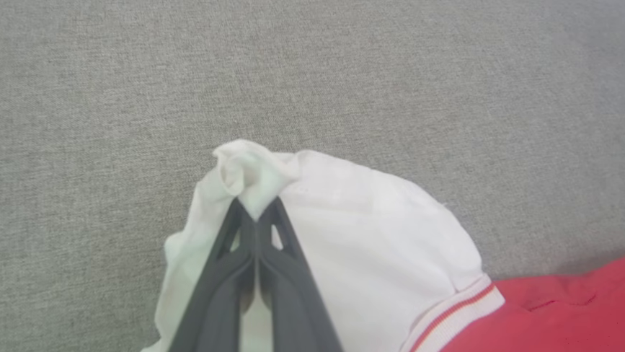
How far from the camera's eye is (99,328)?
13.4 cm

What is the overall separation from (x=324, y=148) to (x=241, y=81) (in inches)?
2.41

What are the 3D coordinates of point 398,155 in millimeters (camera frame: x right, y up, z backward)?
(48, 12, -207)

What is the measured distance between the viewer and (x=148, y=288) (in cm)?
14.5

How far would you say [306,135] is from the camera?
0.642 feet

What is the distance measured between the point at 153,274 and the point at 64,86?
4.29 inches

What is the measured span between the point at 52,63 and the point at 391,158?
0.19 metres

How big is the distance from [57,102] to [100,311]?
0.11 metres

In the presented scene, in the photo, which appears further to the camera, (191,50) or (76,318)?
(191,50)

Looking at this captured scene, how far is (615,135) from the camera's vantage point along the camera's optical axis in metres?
0.27

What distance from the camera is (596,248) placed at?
226 mm

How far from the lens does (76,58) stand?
17.8 cm

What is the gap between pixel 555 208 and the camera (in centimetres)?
22.8

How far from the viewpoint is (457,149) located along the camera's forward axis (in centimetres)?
22.2

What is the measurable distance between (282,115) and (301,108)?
1.2 cm

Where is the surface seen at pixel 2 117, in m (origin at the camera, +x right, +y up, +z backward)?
(-0.150, 0.029, -0.154)

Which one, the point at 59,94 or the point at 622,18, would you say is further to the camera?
the point at 622,18

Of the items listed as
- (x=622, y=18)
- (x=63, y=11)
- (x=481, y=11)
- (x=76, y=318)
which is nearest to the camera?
(x=76, y=318)

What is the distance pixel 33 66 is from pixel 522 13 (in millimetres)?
356

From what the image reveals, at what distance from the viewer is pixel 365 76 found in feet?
0.74

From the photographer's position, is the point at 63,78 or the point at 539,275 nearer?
the point at 63,78

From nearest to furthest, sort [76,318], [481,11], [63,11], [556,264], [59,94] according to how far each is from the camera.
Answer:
[76,318], [59,94], [63,11], [556,264], [481,11]

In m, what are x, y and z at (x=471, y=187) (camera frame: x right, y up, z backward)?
(0.091, -0.007, -0.214)
